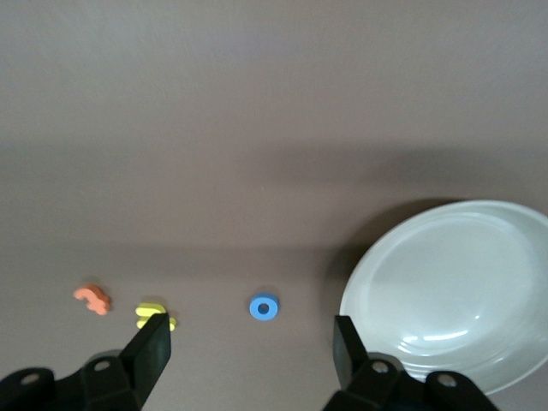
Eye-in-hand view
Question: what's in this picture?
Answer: Black gripper fingers are over a plain grayish surface with a white dish on the right and small orange, yellow and blue pieces lying nearby.

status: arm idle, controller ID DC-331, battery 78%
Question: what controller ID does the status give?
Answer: The controller ID is DC-331.

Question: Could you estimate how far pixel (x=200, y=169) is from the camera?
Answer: 26.2 cm

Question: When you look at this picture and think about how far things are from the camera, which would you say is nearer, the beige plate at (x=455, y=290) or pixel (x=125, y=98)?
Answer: Pixel (x=125, y=98)

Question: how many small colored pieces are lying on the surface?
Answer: There are three small colored pieces on the surface.

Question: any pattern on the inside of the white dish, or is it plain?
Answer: It's plain and glossy, with some light reflections and no printed pattern.

